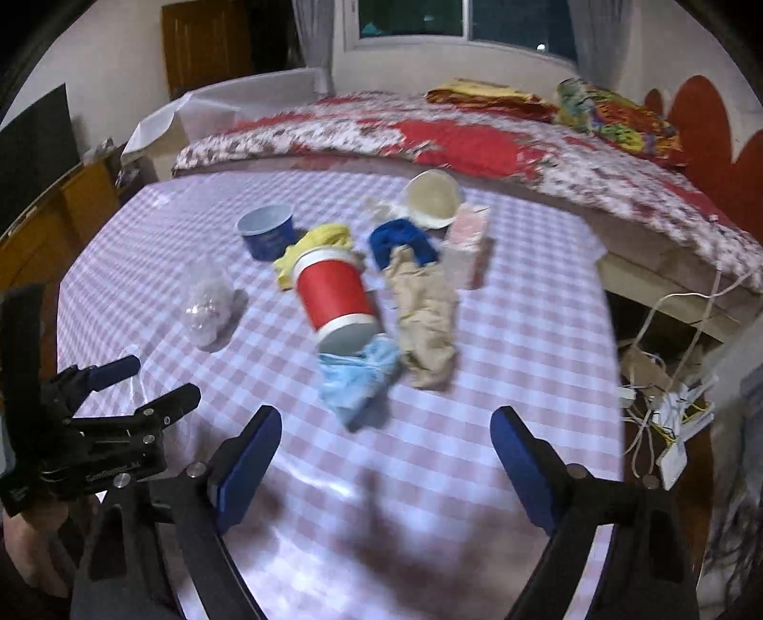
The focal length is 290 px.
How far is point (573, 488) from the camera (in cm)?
6.1
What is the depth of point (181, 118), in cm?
65.8
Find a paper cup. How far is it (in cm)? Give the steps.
Pixel: (327, 281)
Opposite edges: (306, 312), (364, 289)
Span in pixels = sqrt((364 - 306)**2 + (312 - 289)**2) = 62 px
Real span ~ 5.0 cm
Depth = focal length * real span / span in pixels = 290 * 5.0 / 62 = 23.4 cm
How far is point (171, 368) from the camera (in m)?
0.25
